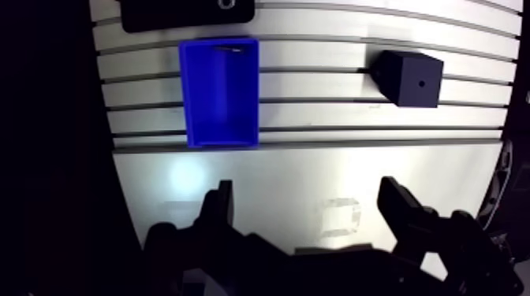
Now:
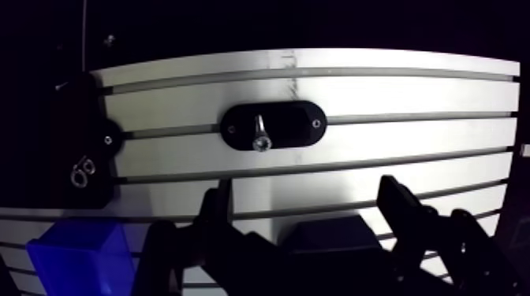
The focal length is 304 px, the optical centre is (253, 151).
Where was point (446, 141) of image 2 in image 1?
[474, 16]
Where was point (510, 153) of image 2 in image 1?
[518, 42]
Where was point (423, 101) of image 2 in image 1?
out of view
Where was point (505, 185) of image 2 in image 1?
[515, 65]
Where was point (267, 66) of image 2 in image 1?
out of view
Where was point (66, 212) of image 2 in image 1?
[202, 33]
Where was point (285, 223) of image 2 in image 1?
[375, 49]
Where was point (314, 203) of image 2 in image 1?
[394, 37]
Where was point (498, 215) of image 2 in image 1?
[511, 88]
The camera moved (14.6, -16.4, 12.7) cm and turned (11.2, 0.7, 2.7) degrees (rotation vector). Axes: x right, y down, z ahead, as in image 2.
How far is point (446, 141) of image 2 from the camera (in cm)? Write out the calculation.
In image 1: (474, 16)
Lens distortion: too large to triangulate
Estimated depth ≈ 31.1 cm
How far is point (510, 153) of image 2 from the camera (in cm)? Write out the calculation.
In image 1: (518, 42)
Lens distortion: too large to triangulate
Estimated depth ≈ 32.0 cm
